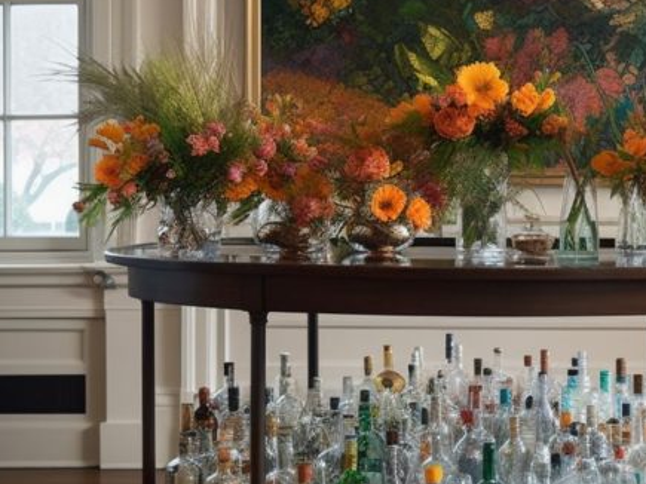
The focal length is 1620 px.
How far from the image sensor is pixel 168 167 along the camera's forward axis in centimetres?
398

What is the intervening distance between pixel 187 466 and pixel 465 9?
273cm

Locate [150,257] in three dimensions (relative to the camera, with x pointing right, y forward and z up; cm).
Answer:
(-40, 387, -4)

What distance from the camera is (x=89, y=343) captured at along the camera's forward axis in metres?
6.44

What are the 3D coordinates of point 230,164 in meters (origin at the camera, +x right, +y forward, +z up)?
(-0.22, 3.93, 0.19)

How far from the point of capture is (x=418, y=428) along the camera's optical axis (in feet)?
12.7

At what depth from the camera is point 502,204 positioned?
3874 millimetres

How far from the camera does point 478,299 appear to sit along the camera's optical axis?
3456 millimetres

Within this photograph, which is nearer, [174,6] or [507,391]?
[507,391]

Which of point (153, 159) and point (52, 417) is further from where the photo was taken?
point (52, 417)

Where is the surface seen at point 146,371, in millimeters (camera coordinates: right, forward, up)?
(-446, 4158, -330)

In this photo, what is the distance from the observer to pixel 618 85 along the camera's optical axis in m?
6.16

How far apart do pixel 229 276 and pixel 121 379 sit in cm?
285

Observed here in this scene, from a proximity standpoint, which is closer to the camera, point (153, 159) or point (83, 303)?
point (153, 159)

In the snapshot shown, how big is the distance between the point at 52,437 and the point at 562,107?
10.4 ft

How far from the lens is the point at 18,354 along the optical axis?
255 inches

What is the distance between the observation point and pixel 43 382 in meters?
6.48

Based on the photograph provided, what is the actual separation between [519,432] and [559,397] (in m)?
0.46

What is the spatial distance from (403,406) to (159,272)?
749 millimetres

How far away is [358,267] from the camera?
137 inches

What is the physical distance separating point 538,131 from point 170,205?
93 centimetres
